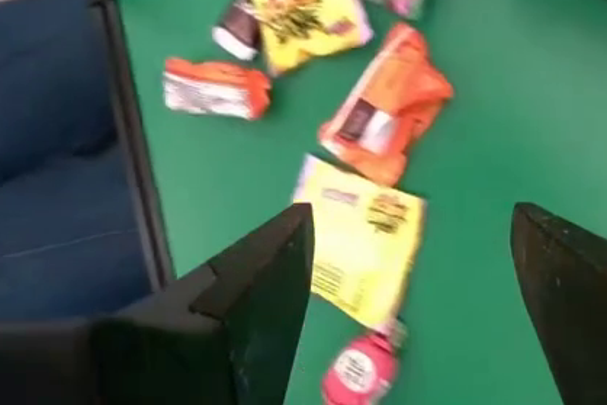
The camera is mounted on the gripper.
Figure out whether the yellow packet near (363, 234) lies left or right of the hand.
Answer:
left
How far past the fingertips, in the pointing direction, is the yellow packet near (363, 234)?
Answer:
about 134 mm
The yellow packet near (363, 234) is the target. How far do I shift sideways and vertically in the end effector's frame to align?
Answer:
16 mm to the left, 84 mm down
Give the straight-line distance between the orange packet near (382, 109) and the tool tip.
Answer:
about 149 mm
